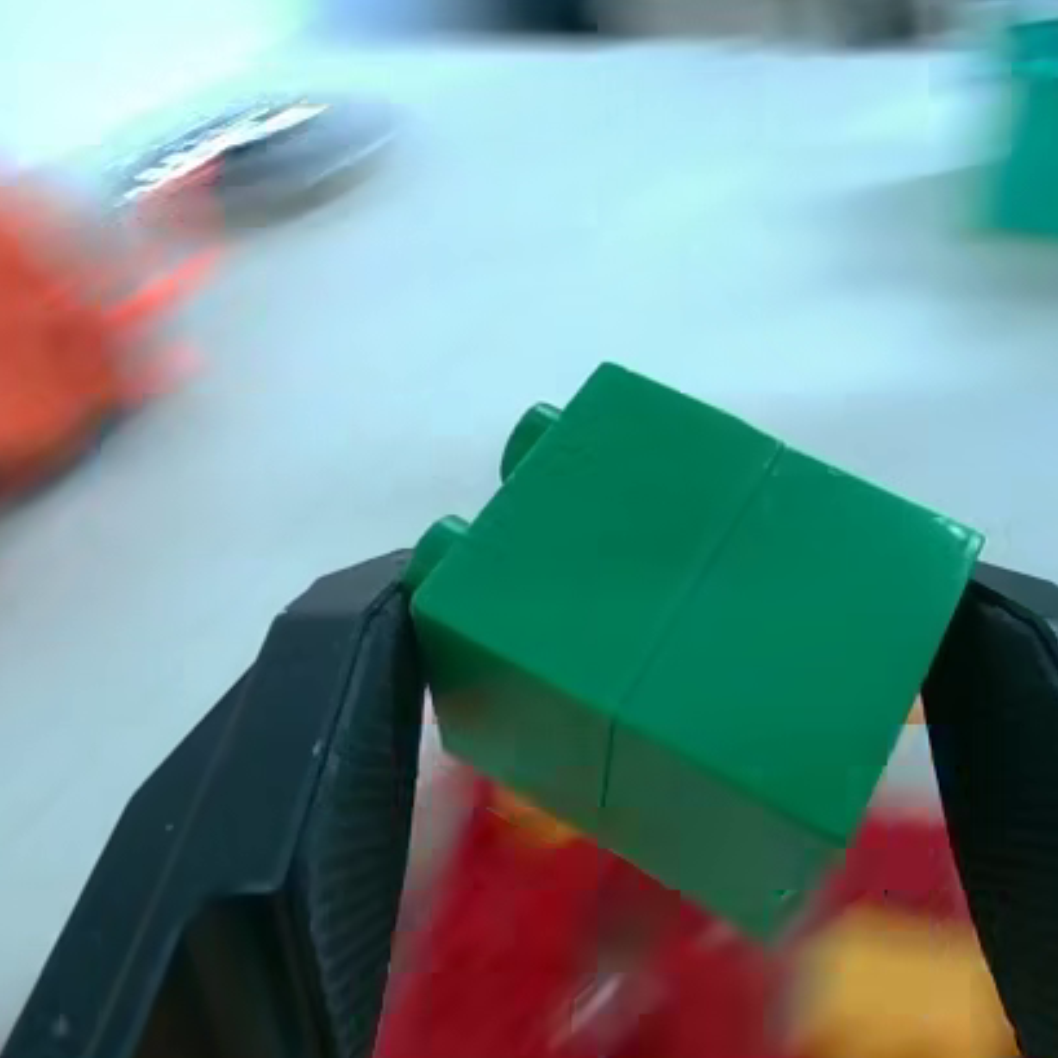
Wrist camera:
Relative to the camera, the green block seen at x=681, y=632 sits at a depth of nine centimetres.
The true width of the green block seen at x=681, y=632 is five centimetres.
